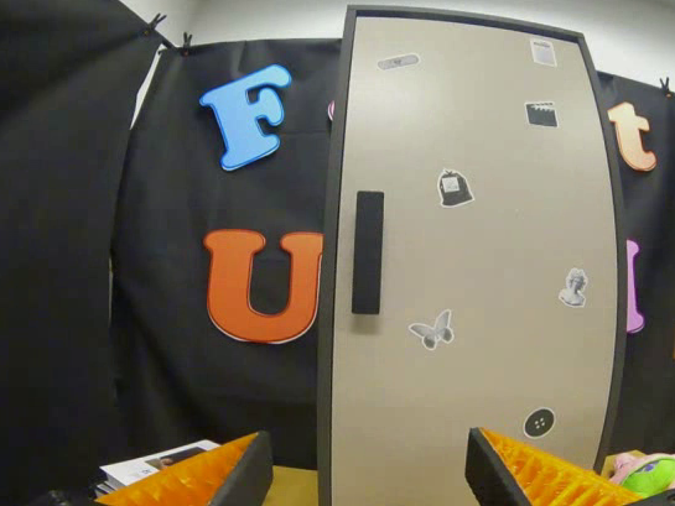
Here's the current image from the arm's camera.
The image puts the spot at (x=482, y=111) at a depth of eighteen inches.
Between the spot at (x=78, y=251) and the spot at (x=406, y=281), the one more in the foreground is the spot at (x=406, y=281).
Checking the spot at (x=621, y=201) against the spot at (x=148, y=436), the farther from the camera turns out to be the spot at (x=148, y=436).
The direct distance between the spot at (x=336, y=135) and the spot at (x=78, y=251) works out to twenty-eight inches.
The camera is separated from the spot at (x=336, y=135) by eighteen inches.
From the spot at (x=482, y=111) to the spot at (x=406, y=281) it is ten inches.
